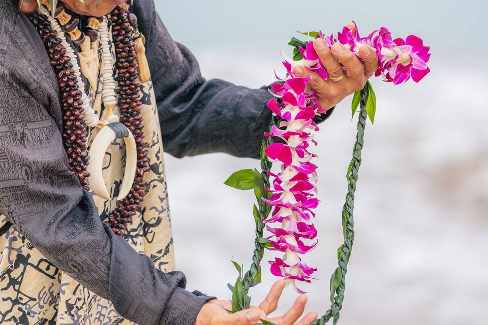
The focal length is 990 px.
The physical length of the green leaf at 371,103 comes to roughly 0.2 feet.
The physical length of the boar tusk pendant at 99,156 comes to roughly 0.4 feet.
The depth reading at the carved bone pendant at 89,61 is 4.5 feet.
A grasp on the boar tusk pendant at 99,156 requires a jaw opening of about 0.2 feet.
